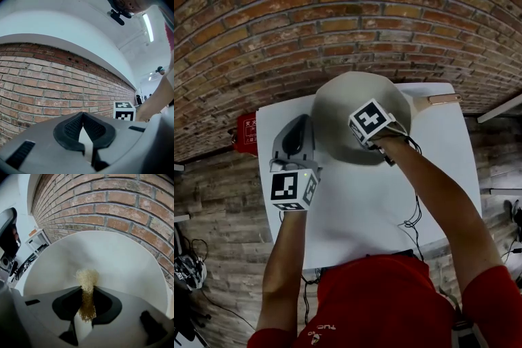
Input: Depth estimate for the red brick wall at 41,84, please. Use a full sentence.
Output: From the lens, the red brick wall at 41,84 is about 278 millimeters away.
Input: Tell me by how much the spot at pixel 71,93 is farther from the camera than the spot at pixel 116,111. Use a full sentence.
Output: The camera's distance to the spot at pixel 71,93 is greater than its distance to the spot at pixel 116,111 by 268 millimeters.
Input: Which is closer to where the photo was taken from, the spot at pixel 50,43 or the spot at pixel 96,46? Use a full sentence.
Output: For the spot at pixel 50,43 versus the spot at pixel 96,46, closer to the camera is the spot at pixel 50,43.
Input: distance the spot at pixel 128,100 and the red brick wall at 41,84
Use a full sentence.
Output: The distance from the spot at pixel 128,100 to the red brick wall at 41,84 is 1828 millimeters.
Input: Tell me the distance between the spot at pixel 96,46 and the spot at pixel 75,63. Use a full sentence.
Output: The distance of the spot at pixel 96,46 from the spot at pixel 75,63 is about 353 millimeters.
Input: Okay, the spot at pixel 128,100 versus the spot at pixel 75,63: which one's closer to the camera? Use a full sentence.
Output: In the depth comparison of the spot at pixel 128,100 and the spot at pixel 75,63, the closer one is the spot at pixel 75,63.
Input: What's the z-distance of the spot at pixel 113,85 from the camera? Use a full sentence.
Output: The spot at pixel 113,85 is at a depth of 808 millimeters.
